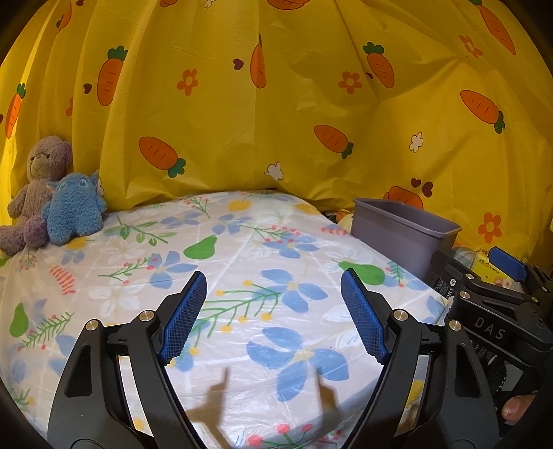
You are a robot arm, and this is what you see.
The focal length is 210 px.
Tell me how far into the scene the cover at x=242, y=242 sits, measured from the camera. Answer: 40.7 centimetres
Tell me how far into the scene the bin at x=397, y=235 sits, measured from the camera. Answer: 34.4 centimetres
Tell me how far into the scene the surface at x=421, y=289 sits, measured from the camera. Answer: 27.5 centimetres
